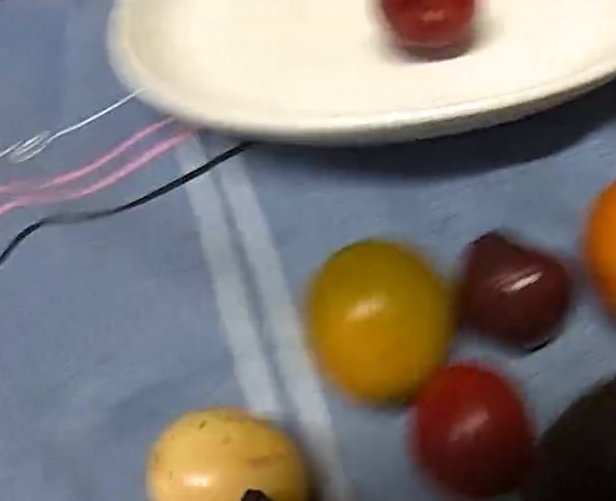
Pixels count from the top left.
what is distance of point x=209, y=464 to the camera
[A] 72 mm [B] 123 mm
[B] 123 mm
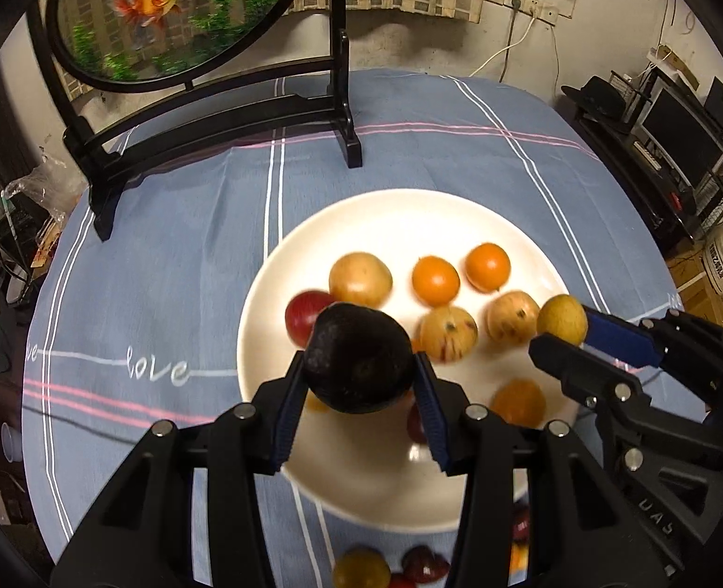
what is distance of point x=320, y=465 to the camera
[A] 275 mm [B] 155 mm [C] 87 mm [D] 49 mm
[B] 155 mm
